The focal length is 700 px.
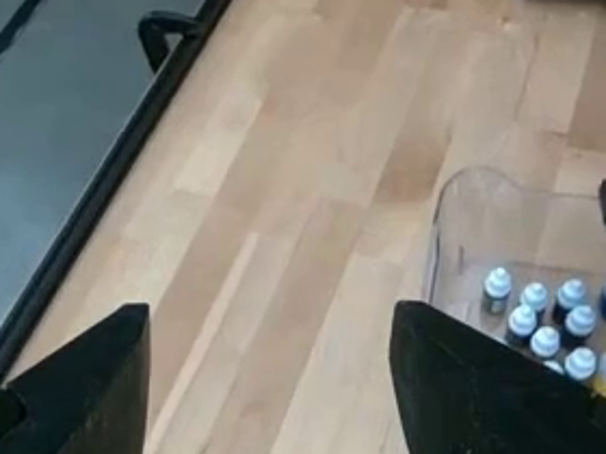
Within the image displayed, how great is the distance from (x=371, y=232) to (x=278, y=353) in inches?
5.57

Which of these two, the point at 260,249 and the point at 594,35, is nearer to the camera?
the point at 260,249

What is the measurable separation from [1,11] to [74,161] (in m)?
0.811

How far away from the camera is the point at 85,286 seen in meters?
0.635

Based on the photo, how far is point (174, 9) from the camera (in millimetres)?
2179

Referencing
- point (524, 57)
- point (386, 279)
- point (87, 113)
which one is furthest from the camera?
point (87, 113)

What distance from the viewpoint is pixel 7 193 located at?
1810 millimetres

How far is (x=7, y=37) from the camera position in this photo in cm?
218.0

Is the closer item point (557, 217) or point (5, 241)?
point (557, 217)

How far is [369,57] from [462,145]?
15.4cm

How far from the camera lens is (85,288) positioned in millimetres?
633

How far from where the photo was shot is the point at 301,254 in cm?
63.8

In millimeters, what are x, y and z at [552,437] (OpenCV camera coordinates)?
(23, 20, 71)

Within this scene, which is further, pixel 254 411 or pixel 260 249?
pixel 260 249

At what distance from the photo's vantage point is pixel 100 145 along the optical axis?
187.6 centimetres

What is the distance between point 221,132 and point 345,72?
0.488 feet

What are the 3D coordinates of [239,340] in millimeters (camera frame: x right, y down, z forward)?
(-56, 96, 592)

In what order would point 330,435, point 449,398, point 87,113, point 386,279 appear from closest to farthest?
1. point 449,398
2. point 330,435
3. point 386,279
4. point 87,113

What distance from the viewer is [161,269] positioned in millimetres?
639

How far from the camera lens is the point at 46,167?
184.9 cm

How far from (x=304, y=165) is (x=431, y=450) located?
60.6 centimetres

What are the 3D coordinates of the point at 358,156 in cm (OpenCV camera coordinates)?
(5.0, -6.8, 69.5)

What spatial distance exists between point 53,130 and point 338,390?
1606mm
